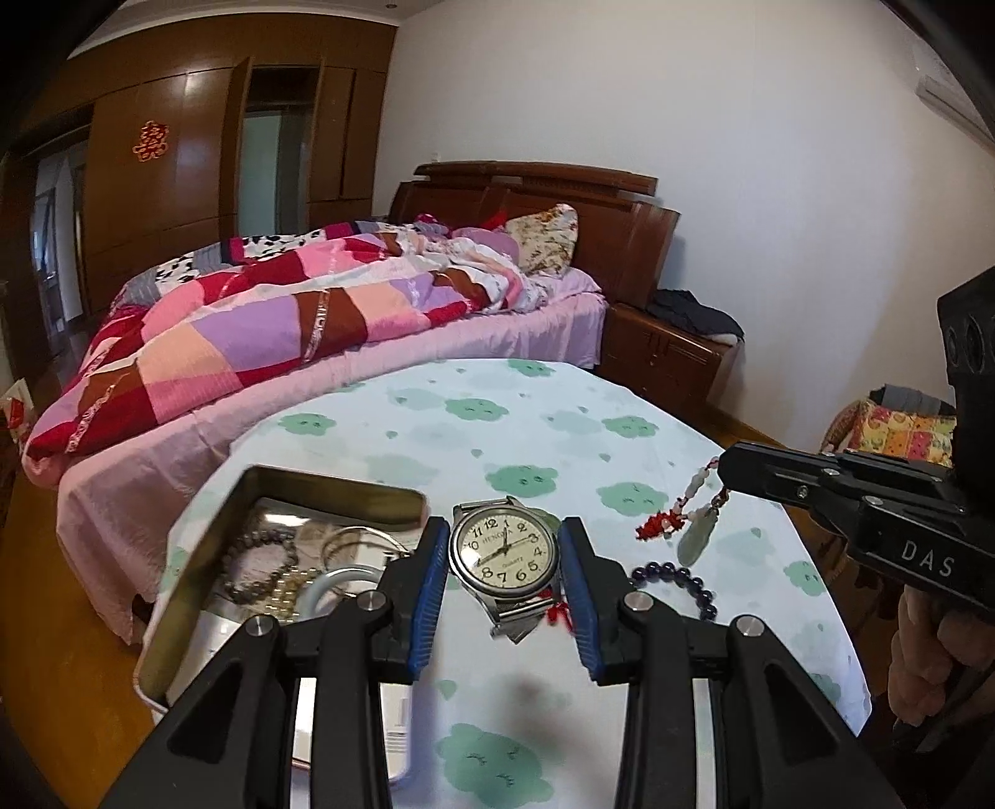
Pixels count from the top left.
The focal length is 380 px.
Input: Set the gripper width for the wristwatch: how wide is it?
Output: Around 3.1 cm across.
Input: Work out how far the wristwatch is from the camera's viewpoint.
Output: I'd say 11.2 cm.
